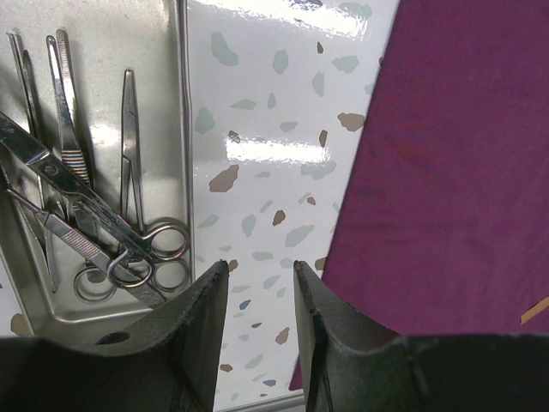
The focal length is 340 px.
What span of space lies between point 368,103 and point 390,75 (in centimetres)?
2.0

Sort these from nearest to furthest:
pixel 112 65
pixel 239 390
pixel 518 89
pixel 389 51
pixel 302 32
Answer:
pixel 112 65, pixel 302 32, pixel 389 51, pixel 518 89, pixel 239 390

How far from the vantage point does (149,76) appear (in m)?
0.162

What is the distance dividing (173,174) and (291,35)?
9.9 cm

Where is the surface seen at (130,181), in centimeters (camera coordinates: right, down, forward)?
(-8.2, -1.5, 18.2)

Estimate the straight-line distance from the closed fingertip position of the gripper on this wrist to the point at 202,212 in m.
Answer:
0.074

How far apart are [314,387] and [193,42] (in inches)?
6.17

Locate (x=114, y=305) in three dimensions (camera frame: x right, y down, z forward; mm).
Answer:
(-107, 62, 214)

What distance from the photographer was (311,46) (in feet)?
0.598

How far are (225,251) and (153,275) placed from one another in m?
0.047

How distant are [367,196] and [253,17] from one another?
0.141 m

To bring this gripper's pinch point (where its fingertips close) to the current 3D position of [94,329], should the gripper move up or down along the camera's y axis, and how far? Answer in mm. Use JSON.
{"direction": "down", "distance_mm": 53}

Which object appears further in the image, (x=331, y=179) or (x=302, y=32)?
(x=331, y=179)

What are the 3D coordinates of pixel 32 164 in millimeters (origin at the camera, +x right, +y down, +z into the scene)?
(-110, -20, 146)

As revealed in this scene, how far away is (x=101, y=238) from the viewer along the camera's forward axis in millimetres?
189

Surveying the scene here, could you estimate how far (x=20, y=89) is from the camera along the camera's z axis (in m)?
0.146

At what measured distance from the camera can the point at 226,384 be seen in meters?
0.296

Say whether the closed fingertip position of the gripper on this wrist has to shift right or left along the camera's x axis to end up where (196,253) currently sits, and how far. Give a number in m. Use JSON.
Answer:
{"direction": "left", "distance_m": 0.046}

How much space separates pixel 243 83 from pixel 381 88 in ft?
0.287

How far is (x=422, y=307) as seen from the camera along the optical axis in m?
0.342

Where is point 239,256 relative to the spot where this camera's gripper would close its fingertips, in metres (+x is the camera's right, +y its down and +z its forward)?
(-0.020, 0.008, 0.084)

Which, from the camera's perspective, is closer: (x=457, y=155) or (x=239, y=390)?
(x=457, y=155)

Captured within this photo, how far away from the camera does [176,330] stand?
0.075 m

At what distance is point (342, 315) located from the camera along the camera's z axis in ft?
0.282

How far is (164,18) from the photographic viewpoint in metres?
0.153

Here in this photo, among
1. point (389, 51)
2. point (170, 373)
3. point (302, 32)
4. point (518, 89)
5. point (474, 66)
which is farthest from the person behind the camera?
point (518, 89)
